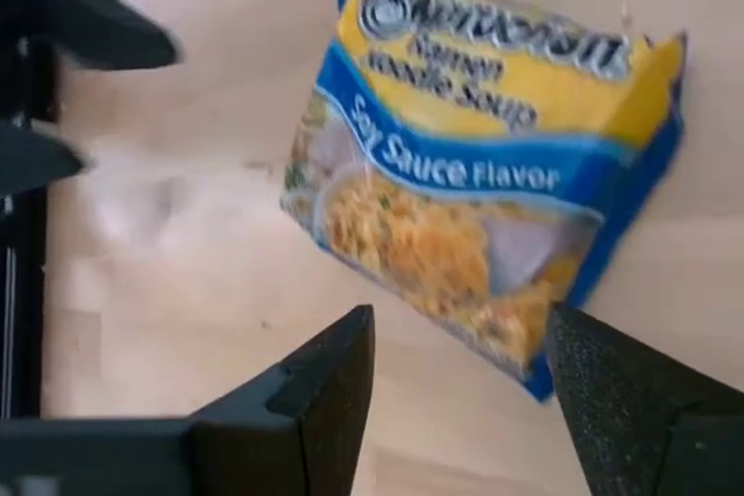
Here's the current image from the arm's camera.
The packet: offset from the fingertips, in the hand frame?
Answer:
0.9 centimeters right, 4.0 centimeters up, 3.8 centimeters forward
